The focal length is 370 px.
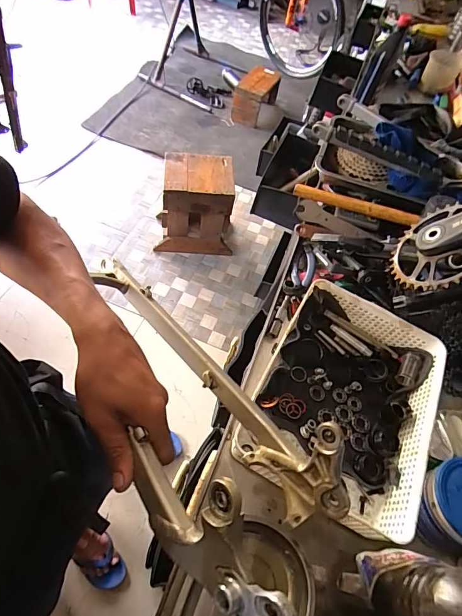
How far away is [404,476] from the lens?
0.547 meters

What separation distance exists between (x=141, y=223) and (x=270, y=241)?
0.681m

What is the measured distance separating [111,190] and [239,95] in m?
1.063

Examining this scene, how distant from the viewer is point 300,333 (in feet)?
2.190

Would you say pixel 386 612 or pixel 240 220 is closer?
pixel 386 612

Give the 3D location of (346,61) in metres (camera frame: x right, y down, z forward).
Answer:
(0.477, -1.027, 1.526)

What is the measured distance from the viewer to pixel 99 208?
1.920 meters

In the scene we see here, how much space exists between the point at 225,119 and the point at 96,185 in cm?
100.5

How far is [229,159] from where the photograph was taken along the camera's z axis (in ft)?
5.358

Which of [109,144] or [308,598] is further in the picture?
[109,144]

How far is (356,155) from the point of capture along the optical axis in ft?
2.741

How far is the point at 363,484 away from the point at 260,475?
0.153m

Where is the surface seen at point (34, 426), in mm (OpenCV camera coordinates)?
(-211, 126, 391)

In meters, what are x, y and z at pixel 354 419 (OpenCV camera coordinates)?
(0.196, 0.179, 0.617)

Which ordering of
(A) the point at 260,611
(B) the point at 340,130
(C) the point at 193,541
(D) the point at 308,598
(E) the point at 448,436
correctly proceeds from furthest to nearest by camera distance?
(B) the point at 340,130, (E) the point at 448,436, (D) the point at 308,598, (C) the point at 193,541, (A) the point at 260,611

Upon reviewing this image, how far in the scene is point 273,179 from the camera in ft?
4.030

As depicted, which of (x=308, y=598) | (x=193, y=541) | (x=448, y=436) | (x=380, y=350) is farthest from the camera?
(x=380, y=350)

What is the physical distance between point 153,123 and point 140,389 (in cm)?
235.1

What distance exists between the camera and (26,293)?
1.484 m

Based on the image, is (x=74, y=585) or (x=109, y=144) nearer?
(x=74, y=585)

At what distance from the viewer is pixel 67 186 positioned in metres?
1.865

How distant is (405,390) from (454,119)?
0.912 m

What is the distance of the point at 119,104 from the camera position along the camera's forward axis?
7.706ft
